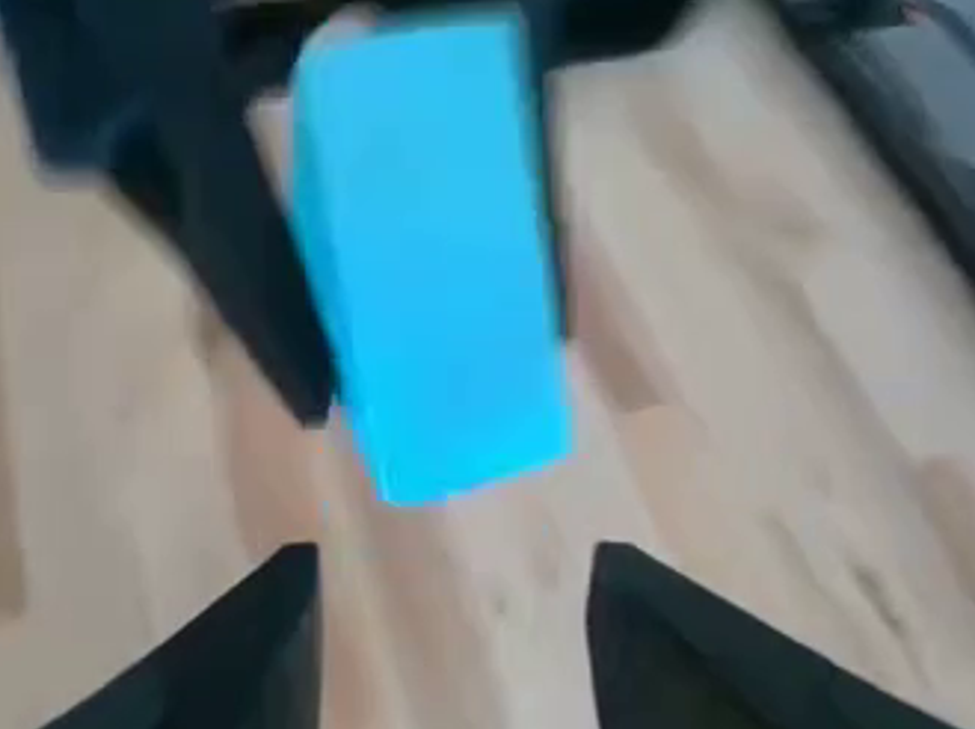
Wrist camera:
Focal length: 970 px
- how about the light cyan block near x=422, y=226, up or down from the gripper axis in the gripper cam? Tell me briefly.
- Up, in the camera frame.
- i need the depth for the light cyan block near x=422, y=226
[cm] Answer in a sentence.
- I'd estimate 11.7 cm.
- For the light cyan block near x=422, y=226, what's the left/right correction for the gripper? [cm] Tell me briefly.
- Looks like 0.4 cm to the left.
